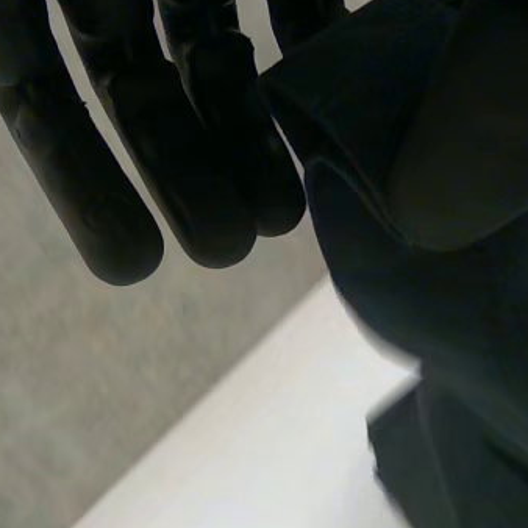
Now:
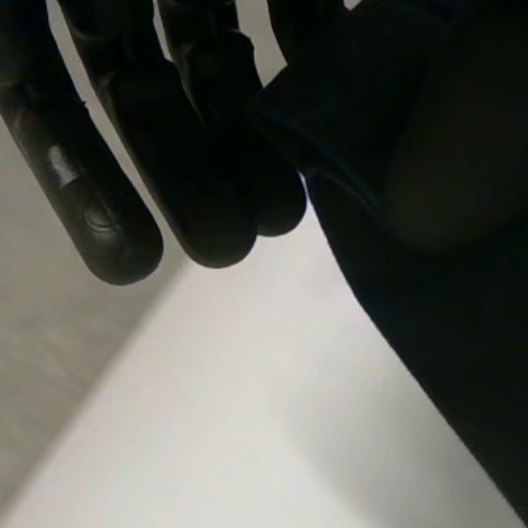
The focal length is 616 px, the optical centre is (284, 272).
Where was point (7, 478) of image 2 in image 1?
[89, 486]
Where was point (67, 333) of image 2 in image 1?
[163, 374]
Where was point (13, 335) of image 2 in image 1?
[121, 367]
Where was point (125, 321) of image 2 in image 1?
[210, 372]
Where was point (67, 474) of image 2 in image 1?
[144, 489]
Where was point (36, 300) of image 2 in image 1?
[145, 342]
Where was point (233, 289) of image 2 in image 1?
[308, 359]
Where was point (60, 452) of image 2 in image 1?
[137, 472]
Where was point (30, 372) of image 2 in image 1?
[127, 400]
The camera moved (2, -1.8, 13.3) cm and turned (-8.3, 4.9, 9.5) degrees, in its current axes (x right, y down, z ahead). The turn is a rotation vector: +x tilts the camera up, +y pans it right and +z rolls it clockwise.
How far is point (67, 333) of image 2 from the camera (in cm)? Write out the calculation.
Same point in image 1: (163, 374)
Lens distortion: small
With the camera's turn undone = (163, 374) rotated by (8.3, -4.9, -9.5) degrees = (121, 308)
Shift in x = 121 - 67 = 54 px
Pixels from centre = 121 - 284 = -163 px
Depth = (focal length * move right - pixels from centre * move ahead) / shift = (616 * 2 - (-163) * 13.3) / 54 = (1232 - (-2167.9)) / 54 = 3399.9 / 54 = 63.0 cm
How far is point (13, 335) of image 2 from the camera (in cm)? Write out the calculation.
Same point in image 1: (121, 367)
Lens distortion: small
With the camera's turn undone = (121, 367) rotated by (8.3, -4.9, -9.5) degrees = (77, 309)
Shift in x = 77 - 13 = 64 px
Pixels from centre = 77 - 284 = -207 px
Depth = (focal length * move right - pixels from centre * move ahead) / shift = (616 * 2 - (-207) * 13.3) / 64 = (1232 - (-2753.1)) / 64 = 3985.1 / 64 = 62.3 cm
